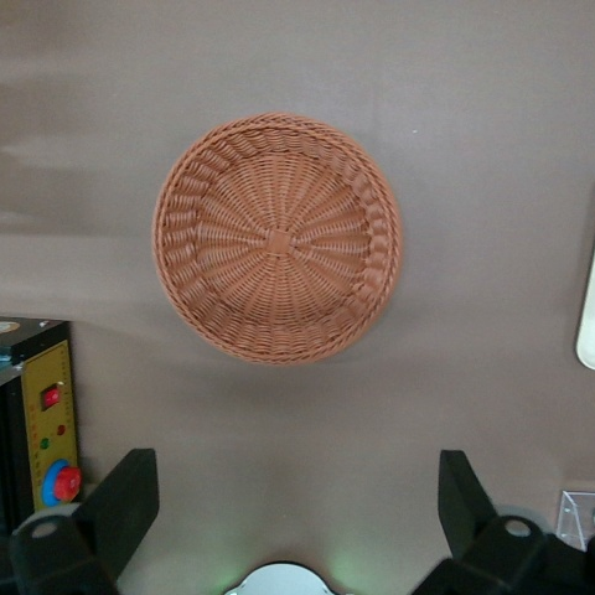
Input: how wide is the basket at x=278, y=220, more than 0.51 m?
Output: No
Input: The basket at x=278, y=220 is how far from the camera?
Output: About 60.0 cm from the camera.
